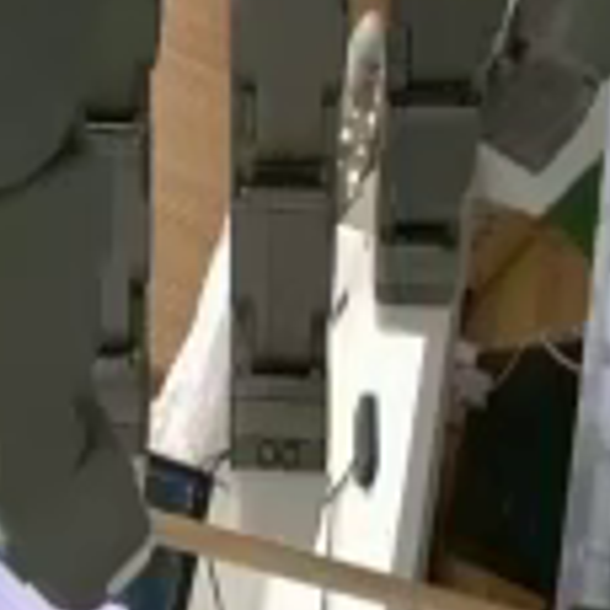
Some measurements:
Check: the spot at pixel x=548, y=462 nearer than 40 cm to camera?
no
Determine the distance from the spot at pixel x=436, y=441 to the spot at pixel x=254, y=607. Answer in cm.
37.2
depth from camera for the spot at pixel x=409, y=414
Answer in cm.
56.3
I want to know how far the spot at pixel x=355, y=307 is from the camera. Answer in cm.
74.8
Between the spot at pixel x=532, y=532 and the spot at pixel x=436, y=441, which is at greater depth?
spot at pixel x=532, y=532
